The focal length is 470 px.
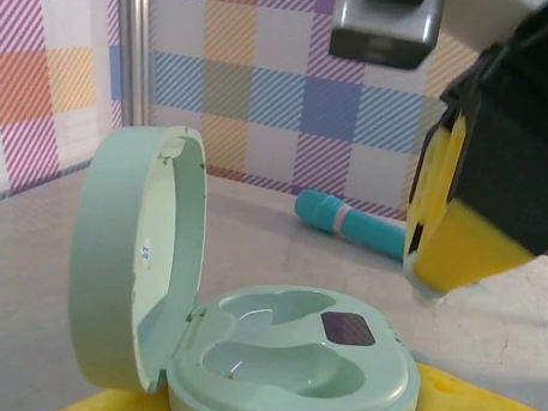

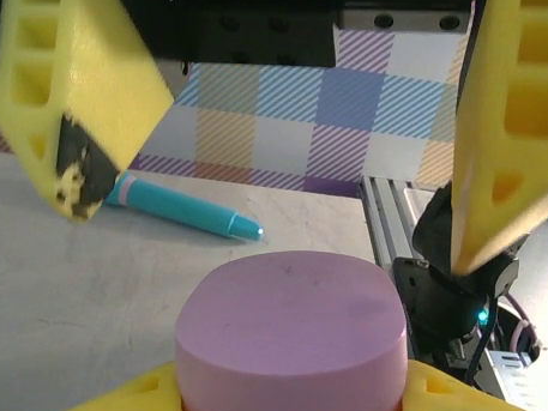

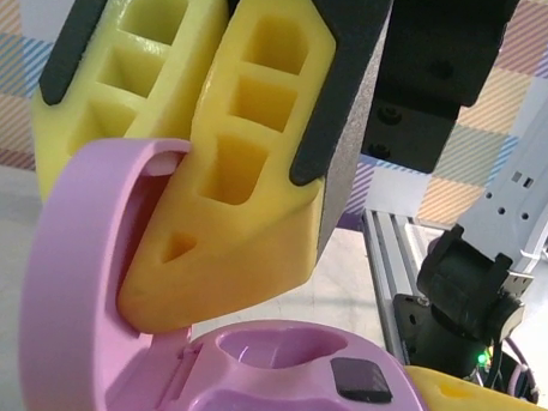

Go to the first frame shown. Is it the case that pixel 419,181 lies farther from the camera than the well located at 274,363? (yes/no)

Yes.

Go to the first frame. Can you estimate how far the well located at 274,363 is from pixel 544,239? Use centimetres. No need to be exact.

12

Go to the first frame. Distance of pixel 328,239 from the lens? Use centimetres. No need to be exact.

58

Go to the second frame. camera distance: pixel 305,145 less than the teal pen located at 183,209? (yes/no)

No.

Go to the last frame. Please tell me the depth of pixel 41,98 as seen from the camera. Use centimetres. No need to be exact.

9

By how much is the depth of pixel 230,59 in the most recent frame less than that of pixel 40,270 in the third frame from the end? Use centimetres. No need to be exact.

38

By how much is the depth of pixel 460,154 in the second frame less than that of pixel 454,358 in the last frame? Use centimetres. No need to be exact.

33

